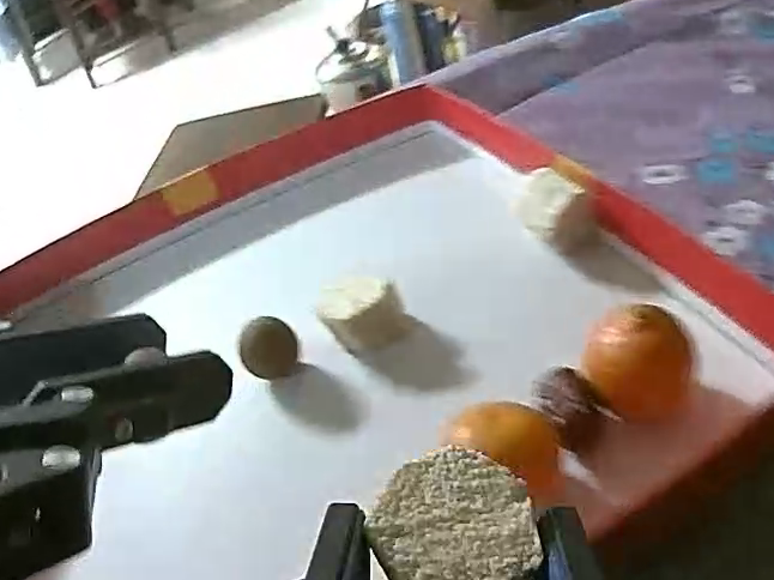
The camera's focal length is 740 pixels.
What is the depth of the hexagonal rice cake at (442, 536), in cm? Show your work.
Real size ≈ 2.5 cm
Edge pixels: (382, 567), (527, 494)
Size in pixels = √((527 - 382)² + (567 - 494)²) = 162 px
Depth = focal length × real size / size in pixels = 740 × 2.5 / 162 = 11.4 cm
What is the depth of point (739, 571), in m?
0.184
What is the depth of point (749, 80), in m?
0.372
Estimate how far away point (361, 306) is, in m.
0.250
